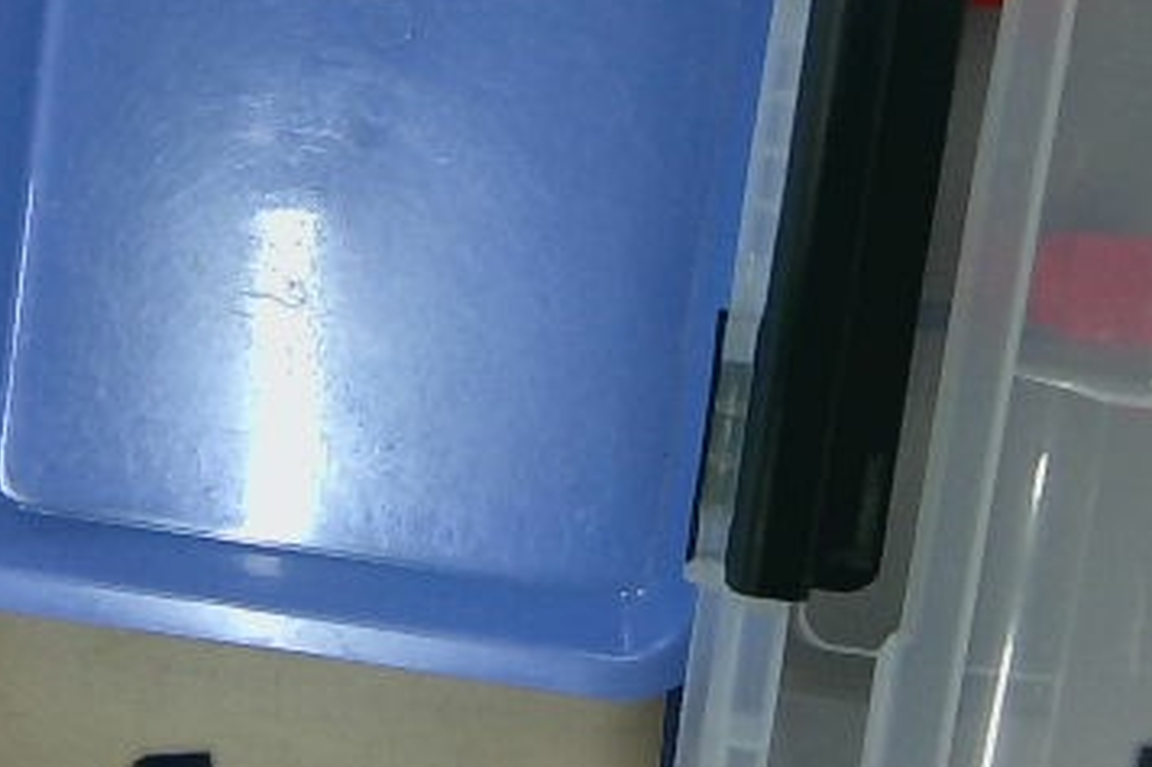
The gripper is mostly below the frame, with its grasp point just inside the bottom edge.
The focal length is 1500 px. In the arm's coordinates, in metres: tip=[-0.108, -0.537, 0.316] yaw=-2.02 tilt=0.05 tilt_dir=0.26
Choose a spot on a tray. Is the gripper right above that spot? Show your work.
Tray: at (351, 257)
Spot straight below the gripper: (642, 340)
Gap right in the image: about -0.092 m
Gap up in the image: about 0.028 m
Image right, in the arm's axes = (cos(yaw), sin(yaw)) = (cos(-2.02), sin(-2.02)) = (-0.434, -0.901)
Image up, in the arm's axes = (-sin(yaw), cos(yaw)) = (0.901, -0.434)
Move = gap right * image right + gap up * image up = -0.092 * (-0.434, -0.901) + 0.028 * (0.901, -0.434) = (0.065, 0.071) m
Goal = tip + move = (-0.108, -0.537) + (0.065, 0.071) = (-0.043, -0.466) m
Length of the move = sqrt(0.065^2 + 0.071^2) = 0.096 m
Lined up (within 0.02 m)? 0.096 >= 0.02, so no
